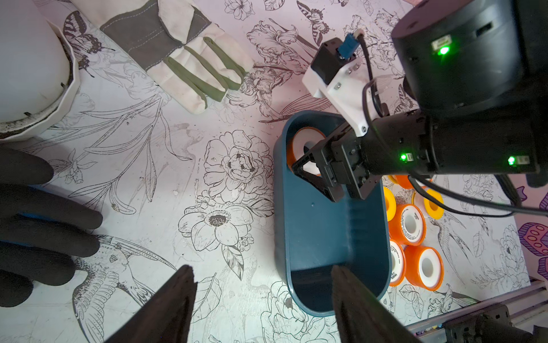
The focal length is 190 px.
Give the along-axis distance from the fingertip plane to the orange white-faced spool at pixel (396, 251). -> approx. 17.7 centimetres
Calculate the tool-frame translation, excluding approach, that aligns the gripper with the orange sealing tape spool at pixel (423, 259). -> 29.4 centimetres to the right, 21.3 centimetres down
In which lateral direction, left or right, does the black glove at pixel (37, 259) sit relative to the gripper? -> left
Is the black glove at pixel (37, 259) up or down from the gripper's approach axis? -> down
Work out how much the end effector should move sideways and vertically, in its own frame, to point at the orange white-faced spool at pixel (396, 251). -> 23.2 centimetres to the right, 18.7 centimetres down
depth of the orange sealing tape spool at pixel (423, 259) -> approx. 35.6 centimetres
